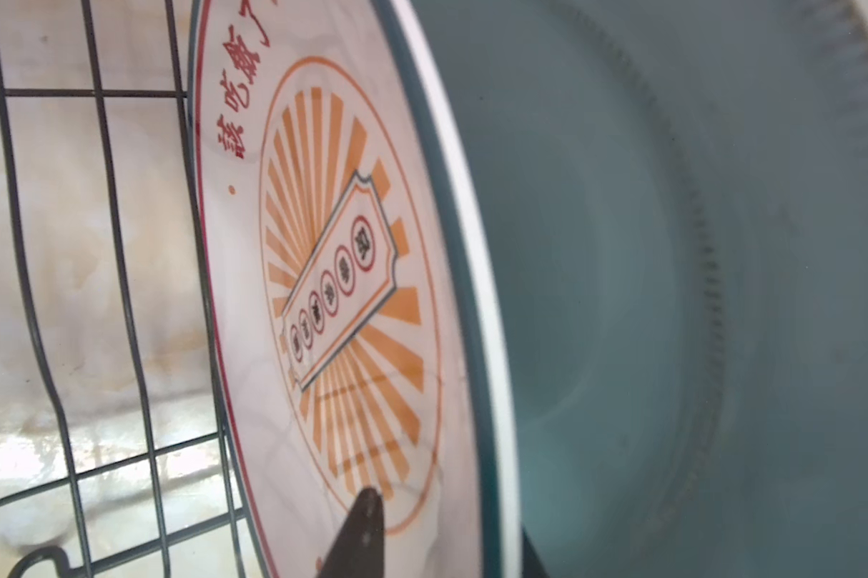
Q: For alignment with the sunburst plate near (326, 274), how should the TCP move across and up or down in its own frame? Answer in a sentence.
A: Move 2.6 centimeters to the left and 2.3 centimeters up.
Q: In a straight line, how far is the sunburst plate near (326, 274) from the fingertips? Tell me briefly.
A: Estimated at 6.2 centimeters.
